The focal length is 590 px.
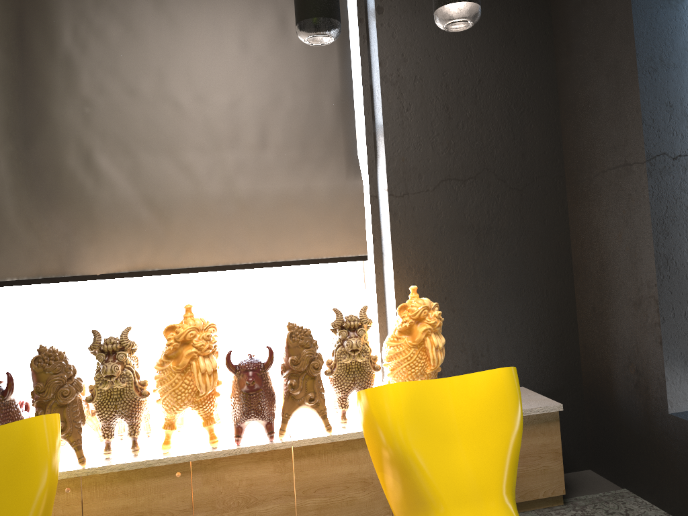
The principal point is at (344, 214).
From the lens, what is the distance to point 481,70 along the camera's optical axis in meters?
3.48

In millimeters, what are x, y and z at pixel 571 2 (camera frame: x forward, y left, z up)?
(3400, -1301, 1216)

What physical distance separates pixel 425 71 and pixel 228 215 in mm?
1392

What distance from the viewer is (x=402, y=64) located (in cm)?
338

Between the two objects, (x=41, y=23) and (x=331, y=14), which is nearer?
(x=331, y=14)

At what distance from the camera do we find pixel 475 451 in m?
2.18

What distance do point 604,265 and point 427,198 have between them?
40.3 inches

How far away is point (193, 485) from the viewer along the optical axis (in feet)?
8.65

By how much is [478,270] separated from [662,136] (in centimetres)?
117

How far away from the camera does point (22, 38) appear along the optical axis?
3162mm

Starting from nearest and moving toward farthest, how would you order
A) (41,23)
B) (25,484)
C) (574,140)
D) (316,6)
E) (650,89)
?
(316,6) → (25,484) → (650,89) → (41,23) → (574,140)

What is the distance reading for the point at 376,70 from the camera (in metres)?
3.40

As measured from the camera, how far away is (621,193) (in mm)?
3073

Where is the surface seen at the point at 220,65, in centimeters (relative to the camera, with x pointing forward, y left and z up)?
(339, 70, 85)

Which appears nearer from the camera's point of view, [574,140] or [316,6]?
[316,6]

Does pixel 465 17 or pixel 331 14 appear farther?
pixel 465 17

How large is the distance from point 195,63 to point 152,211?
2.86ft

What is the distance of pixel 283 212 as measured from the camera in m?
3.40

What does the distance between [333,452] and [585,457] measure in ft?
5.40

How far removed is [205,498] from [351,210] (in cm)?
167

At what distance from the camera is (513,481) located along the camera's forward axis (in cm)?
218

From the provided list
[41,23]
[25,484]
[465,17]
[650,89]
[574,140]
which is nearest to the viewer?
[25,484]

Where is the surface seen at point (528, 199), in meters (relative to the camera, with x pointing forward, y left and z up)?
(3.49, -1.08, 0.09)
